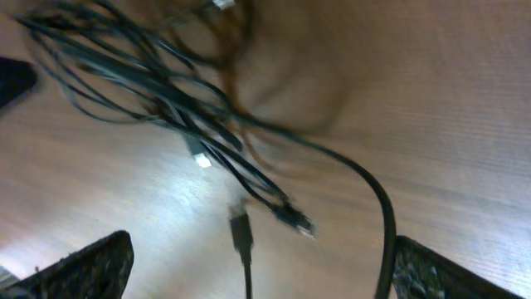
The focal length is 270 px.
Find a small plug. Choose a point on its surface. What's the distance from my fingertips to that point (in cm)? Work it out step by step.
Where the fingertips would meet: pixel (262, 247), depth ≈ 9.5 cm
Small plug: pixel (290, 216), depth ≈ 19.4 cm
Forward = object depth - fingertip depth = 19.4 - 9.5 = 9.9 cm
Right of the fingertips ≈ 2.0 cm
Down from the fingertips ≈ 1.4 cm
Distance = sqrt(forward^2 + right^2 + down^2) = sqrt(9.9^2 + 2.0^2 + 1.4^2) = 10.2 cm
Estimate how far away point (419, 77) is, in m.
0.131
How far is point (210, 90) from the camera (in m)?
0.192
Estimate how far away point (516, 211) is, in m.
0.130
